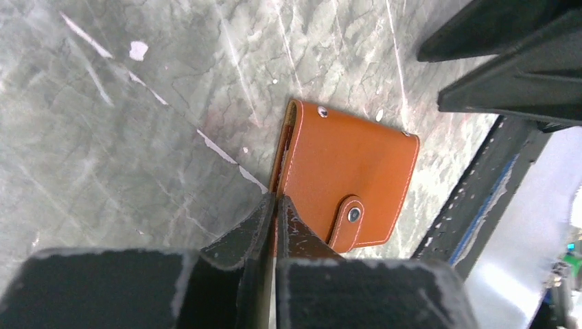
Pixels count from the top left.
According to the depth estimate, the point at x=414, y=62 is 0.201 meters from the camera.
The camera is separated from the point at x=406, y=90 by 0.203 meters.
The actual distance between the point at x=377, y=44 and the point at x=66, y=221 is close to 0.180 meters.
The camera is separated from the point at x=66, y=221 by 0.110 meters.
